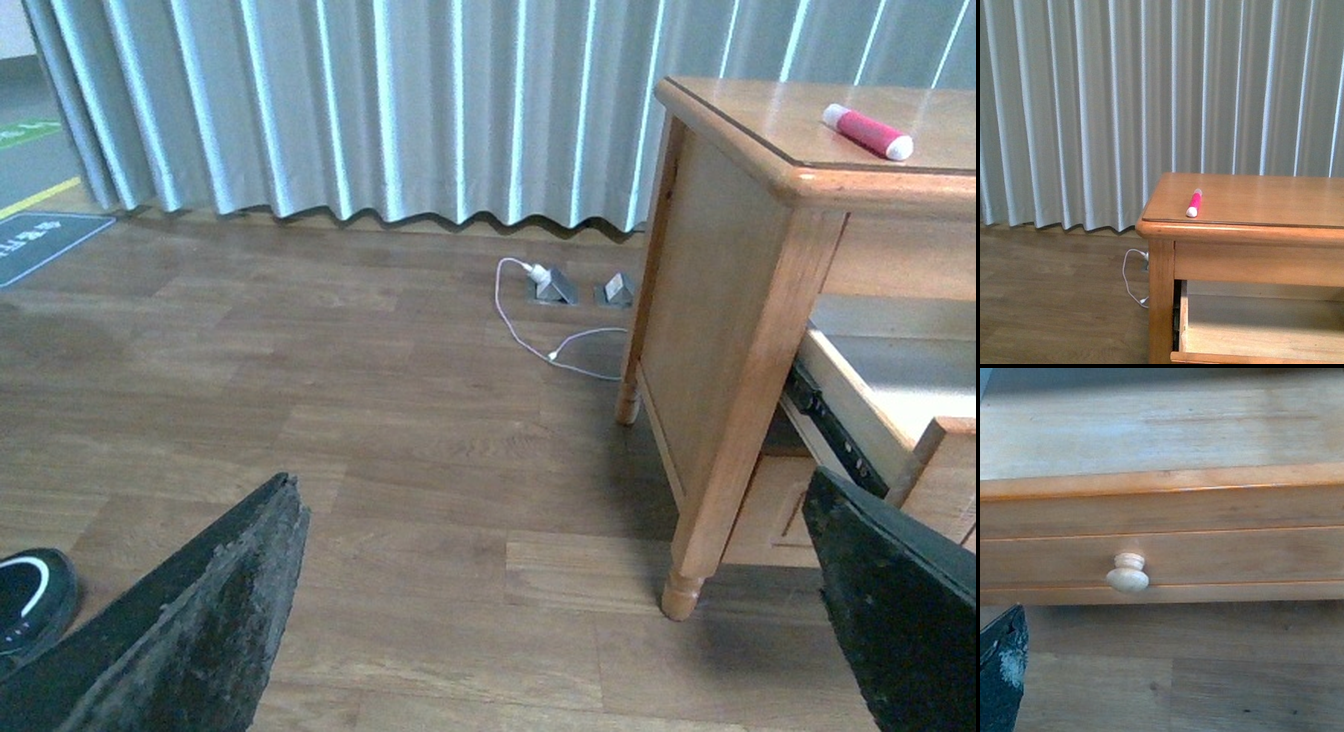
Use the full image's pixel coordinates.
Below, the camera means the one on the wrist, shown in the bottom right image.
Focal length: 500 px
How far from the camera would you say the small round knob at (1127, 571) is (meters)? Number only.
0.299
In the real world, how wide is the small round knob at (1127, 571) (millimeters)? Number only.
22
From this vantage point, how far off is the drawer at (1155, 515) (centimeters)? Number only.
26.3
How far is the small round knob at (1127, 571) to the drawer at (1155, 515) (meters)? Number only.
0.053
